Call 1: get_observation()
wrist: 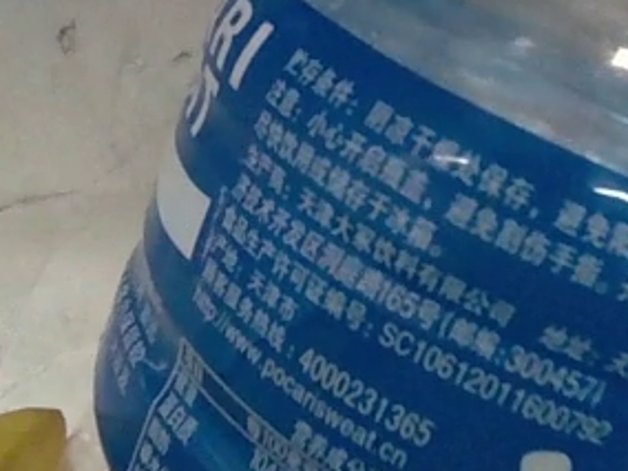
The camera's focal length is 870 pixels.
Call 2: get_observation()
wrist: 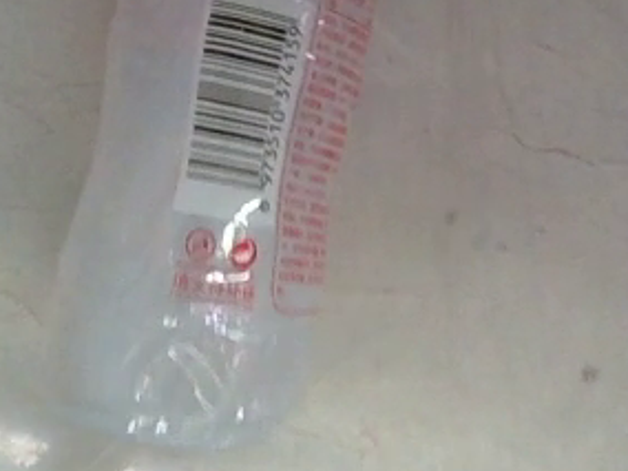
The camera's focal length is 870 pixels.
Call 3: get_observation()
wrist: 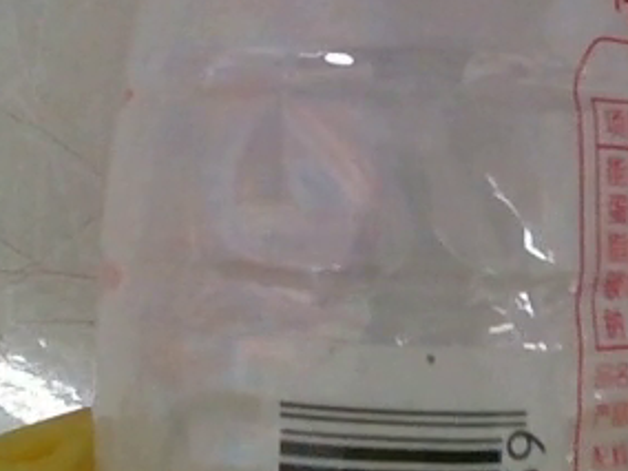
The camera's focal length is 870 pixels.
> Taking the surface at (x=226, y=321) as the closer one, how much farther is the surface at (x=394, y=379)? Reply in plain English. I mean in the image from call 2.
67 millimetres.
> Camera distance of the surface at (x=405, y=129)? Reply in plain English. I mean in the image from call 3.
The surface at (x=405, y=129) sits about 66 millimetres away.
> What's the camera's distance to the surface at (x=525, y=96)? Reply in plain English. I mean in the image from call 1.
Estimated at 61 millimetres.
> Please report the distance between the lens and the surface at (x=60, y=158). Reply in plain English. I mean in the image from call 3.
It's about 119 millimetres away.
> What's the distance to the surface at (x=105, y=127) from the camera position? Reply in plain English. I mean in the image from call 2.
About 176 millimetres from the camera.
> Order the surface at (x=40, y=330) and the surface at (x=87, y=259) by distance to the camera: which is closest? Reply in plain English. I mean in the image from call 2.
Closer: the surface at (x=87, y=259)
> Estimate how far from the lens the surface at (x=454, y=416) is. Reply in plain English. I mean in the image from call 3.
Maybe 65 millimetres.
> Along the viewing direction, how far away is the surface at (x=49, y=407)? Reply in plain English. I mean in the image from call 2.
231 millimetres from the camera.
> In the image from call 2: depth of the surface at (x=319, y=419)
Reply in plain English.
238 millimetres from the camera.
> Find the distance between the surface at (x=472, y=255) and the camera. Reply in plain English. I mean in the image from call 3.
Estimated at 66 millimetres.
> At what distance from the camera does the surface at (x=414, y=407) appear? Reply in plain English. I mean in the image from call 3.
65 millimetres.
